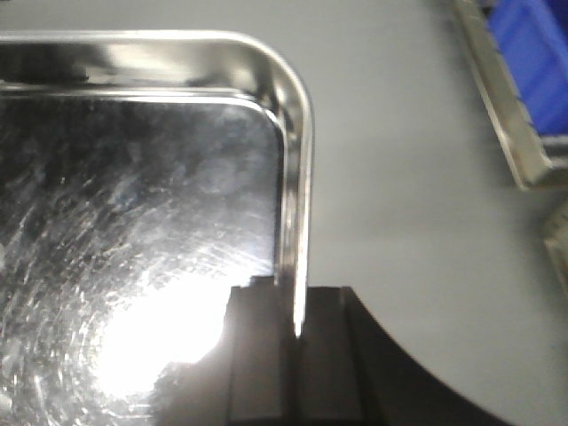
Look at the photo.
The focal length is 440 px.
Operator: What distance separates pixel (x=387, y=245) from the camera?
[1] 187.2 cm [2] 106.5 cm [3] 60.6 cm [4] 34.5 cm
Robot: [2] 106.5 cm
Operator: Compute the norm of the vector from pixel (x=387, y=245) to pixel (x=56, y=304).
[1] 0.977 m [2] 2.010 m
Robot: [1] 0.977 m
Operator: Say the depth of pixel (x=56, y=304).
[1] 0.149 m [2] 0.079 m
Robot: [1] 0.149 m
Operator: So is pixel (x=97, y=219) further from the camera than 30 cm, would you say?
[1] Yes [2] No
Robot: [2] No
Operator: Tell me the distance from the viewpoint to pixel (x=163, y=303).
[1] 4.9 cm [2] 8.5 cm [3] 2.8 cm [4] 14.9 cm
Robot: [4] 14.9 cm
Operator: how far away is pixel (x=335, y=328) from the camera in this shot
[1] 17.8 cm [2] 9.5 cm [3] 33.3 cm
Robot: [2] 9.5 cm
